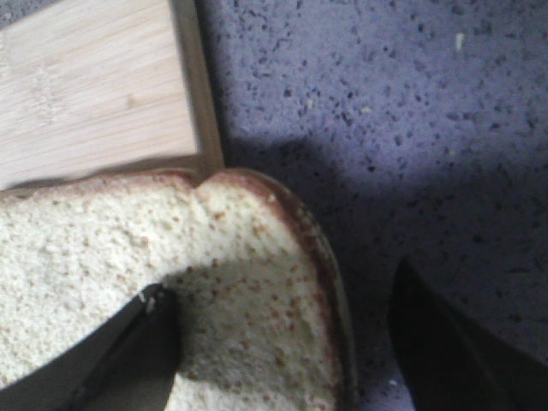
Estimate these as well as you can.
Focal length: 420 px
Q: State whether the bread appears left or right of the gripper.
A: left
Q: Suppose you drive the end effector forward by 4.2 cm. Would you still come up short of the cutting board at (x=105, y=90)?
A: yes
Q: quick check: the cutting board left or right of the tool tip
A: left
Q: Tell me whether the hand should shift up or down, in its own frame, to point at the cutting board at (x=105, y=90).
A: up
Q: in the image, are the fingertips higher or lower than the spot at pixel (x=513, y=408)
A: higher
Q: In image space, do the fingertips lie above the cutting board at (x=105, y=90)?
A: no
